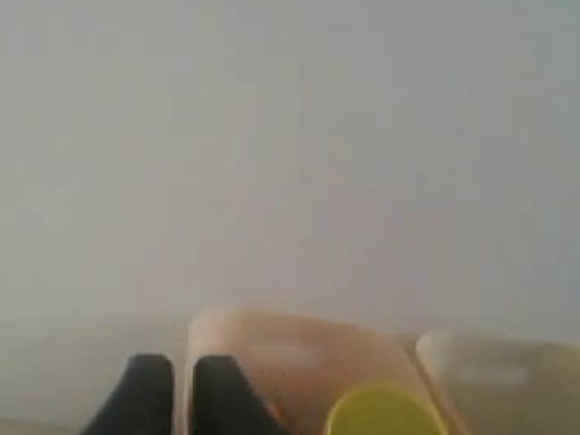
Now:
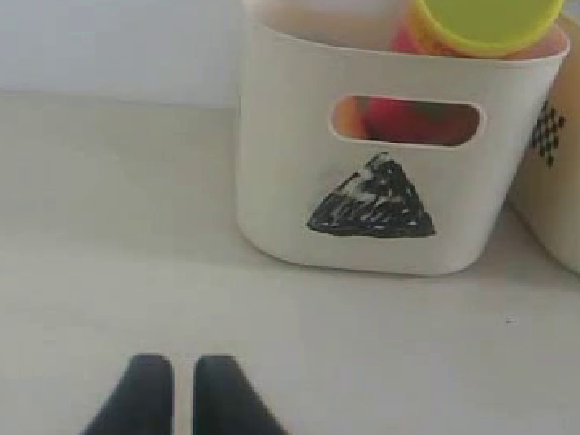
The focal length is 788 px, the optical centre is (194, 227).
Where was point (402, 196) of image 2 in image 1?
out of view
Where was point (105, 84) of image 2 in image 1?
[65, 414]
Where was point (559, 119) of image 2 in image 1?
out of view
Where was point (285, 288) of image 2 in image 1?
out of view
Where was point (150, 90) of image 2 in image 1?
hidden
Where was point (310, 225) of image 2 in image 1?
out of view
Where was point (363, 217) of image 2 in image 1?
out of view
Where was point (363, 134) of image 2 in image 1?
out of view
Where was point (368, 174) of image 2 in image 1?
out of view
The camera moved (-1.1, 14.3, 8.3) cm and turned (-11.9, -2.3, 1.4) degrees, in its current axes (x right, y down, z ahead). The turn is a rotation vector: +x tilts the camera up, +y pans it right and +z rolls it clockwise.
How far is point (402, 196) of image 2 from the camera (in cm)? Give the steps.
Match in image 1: out of view, so can't triangulate
Depth ≈ 43.7 cm
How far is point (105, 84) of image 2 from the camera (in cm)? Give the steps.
Match in image 1: (65, 414)
Lens distortion: small
Corrected for the turn = (65, 414) rotated by (11.9, 2.3, -1.4) degrees = (103, 249)
Parallax in y = 249 - 84 = 165 px
Pixels from centre = 249 - 227 = 22 px
Depth = (focal length * move down - pixels from centre * move ahead) / parallax = (788 * 14.3 - 22 * 8.3) / 165 = (11268.4 - 182.6) / 165 = 11085.8 / 165 = 67.2 cm
